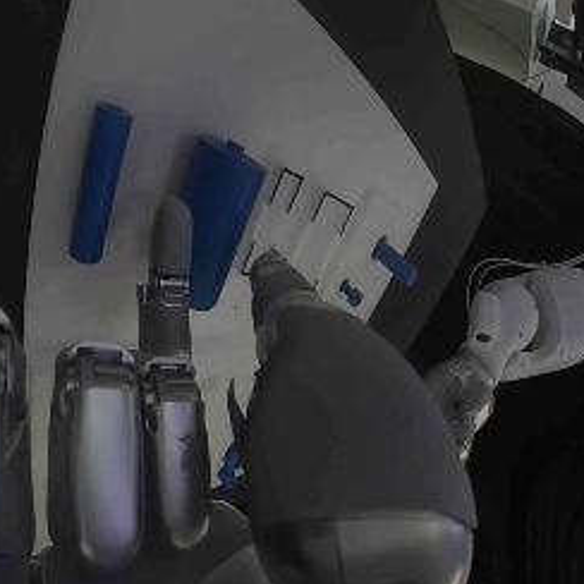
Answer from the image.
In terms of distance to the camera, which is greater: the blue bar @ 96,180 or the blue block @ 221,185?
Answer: the blue block
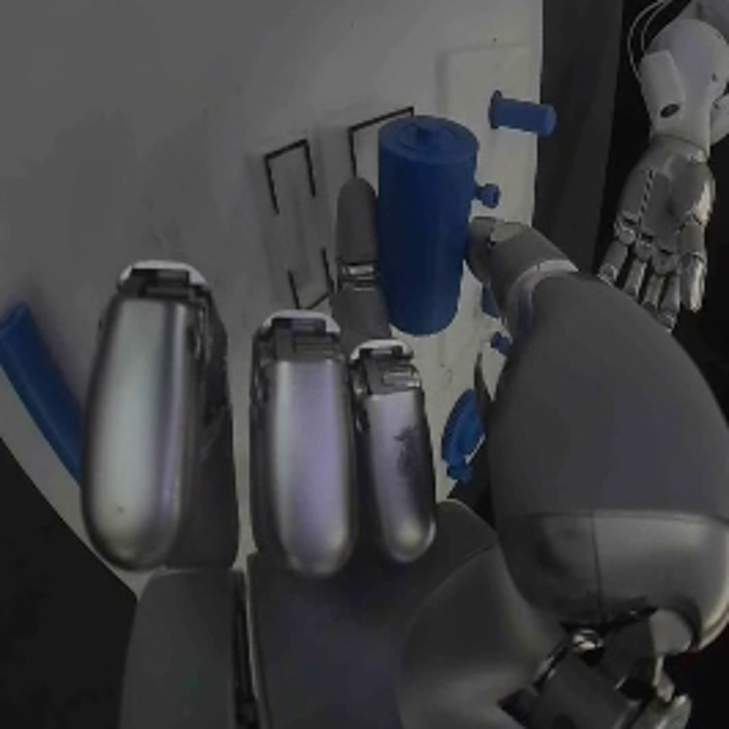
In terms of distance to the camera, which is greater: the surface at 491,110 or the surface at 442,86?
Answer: the surface at 491,110
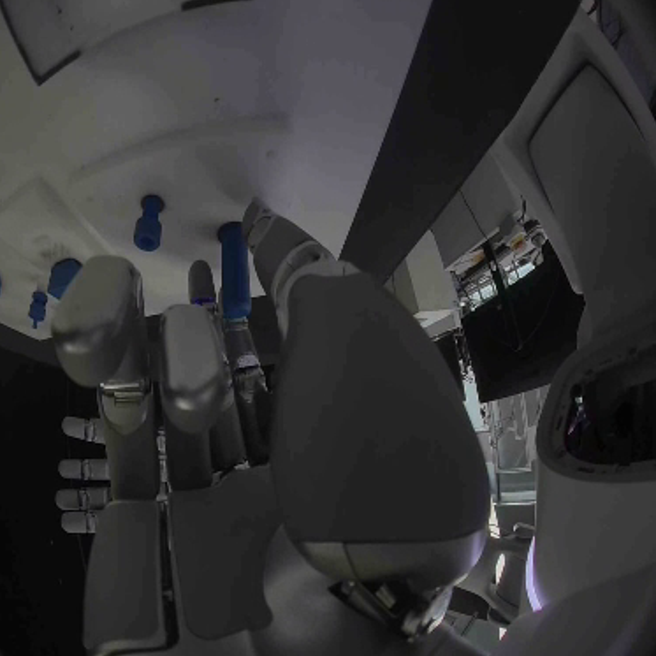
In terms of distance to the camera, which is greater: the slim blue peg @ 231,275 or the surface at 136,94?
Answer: the slim blue peg @ 231,275
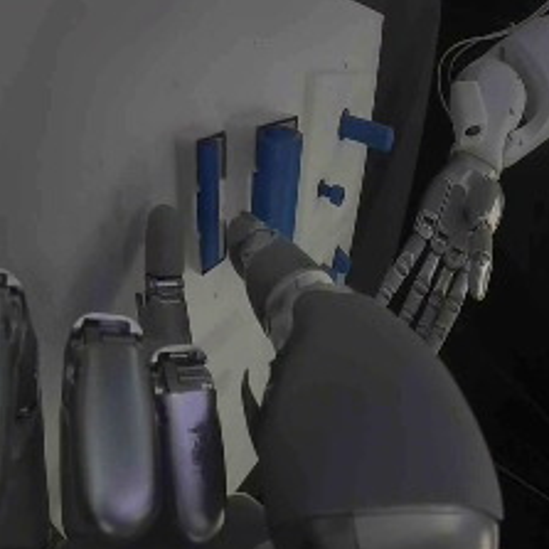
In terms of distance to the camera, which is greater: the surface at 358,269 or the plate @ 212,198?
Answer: the surface at 358,269
